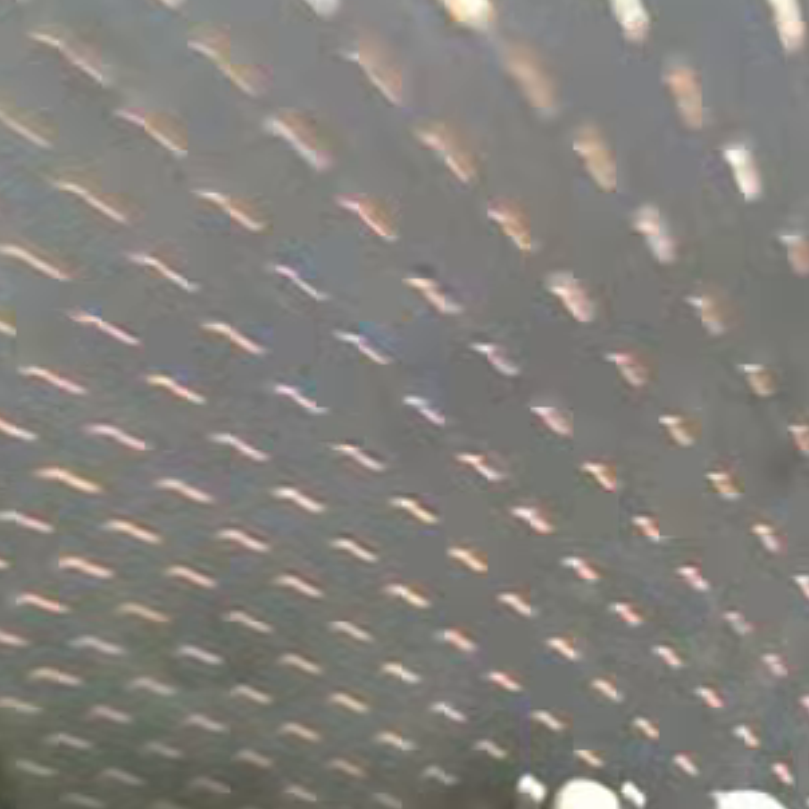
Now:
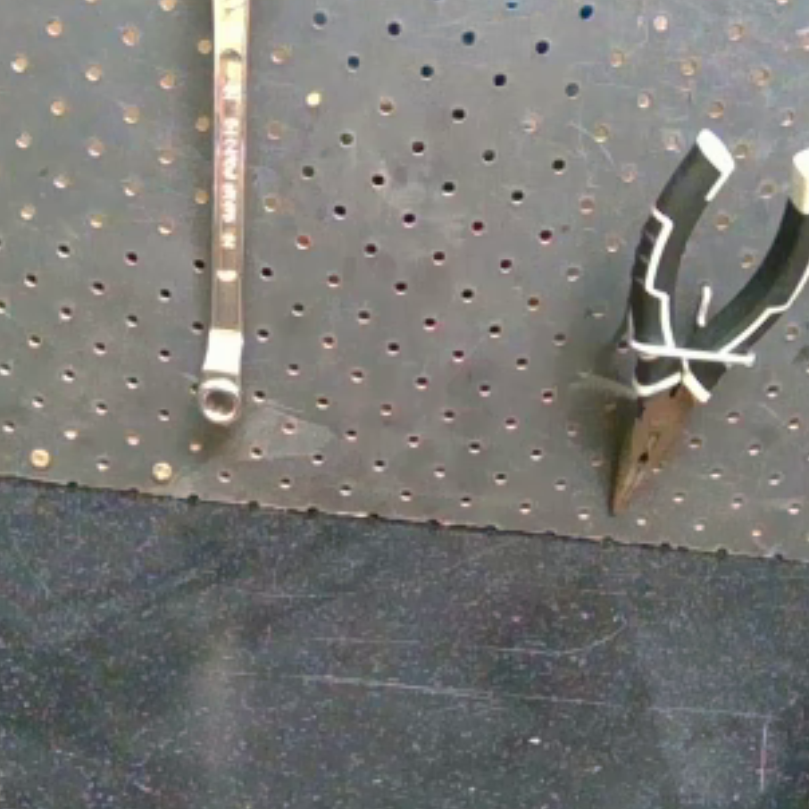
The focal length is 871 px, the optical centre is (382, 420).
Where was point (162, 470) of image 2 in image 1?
out of view
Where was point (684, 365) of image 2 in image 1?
out of view
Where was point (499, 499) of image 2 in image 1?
out of view
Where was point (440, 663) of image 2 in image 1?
out of view
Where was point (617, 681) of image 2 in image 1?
out of view
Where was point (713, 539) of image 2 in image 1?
out of view
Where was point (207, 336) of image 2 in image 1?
out of view
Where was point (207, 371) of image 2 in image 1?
out of view
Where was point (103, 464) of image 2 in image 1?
out of view
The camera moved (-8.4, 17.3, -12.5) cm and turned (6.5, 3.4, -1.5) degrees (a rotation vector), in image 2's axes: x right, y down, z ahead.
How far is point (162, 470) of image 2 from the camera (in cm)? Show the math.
In image 1: out of view, so can't triangulate
Depth by eye ≈ 36.9 cm
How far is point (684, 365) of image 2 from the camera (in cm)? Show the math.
In image 1: out of view, so can't triangulate
Depth by eye ≈ 31.6 cm
